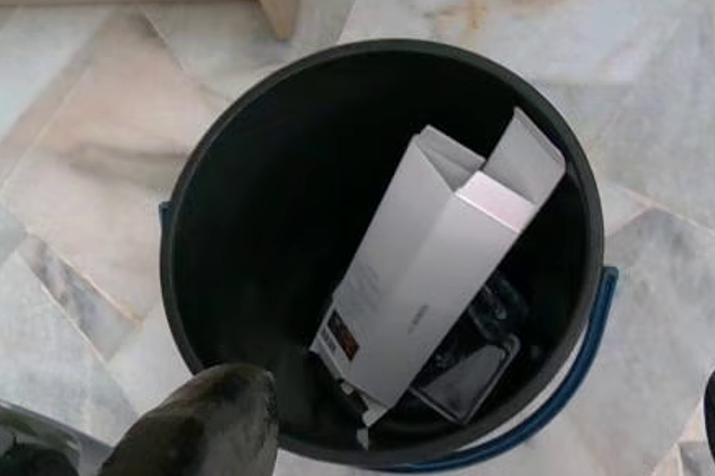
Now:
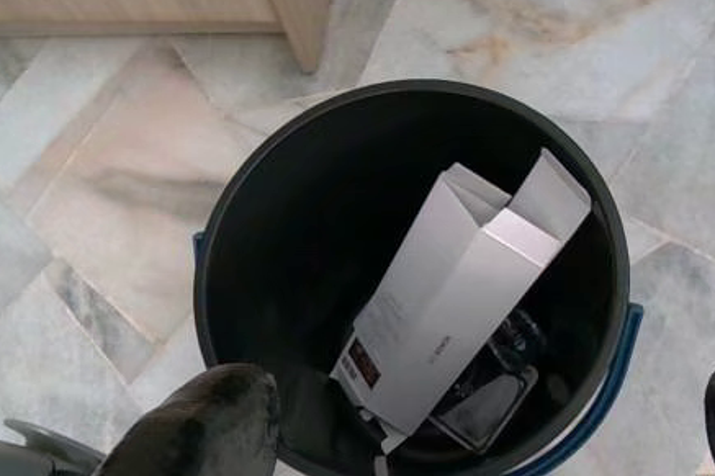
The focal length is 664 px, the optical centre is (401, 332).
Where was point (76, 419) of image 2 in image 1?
[53, 398]
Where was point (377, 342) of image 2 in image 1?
[355, 313]
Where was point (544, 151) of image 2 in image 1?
[517, 111]
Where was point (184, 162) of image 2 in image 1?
[158, 134]
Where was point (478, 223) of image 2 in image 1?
[452, 187]
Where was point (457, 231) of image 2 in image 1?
[431, 196]
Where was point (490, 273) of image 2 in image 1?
[465, 240]
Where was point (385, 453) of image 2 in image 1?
[367, 426]
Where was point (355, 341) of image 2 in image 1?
[334, 312]
